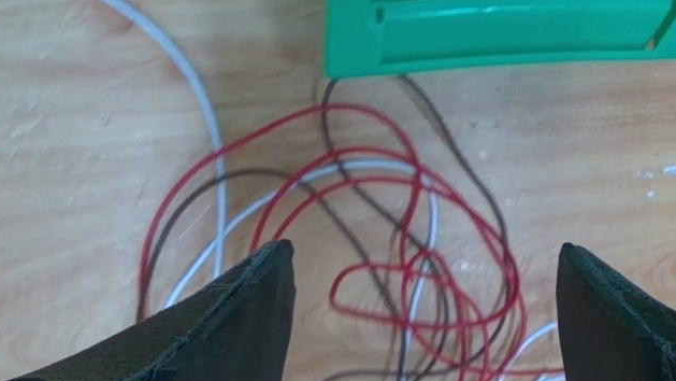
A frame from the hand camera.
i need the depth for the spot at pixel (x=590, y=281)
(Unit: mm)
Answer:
~115 mm
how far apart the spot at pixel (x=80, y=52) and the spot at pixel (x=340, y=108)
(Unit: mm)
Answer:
~82 mm
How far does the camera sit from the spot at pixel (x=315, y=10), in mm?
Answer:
~231 mm
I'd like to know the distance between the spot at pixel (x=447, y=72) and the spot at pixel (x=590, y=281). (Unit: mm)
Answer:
~137 mm
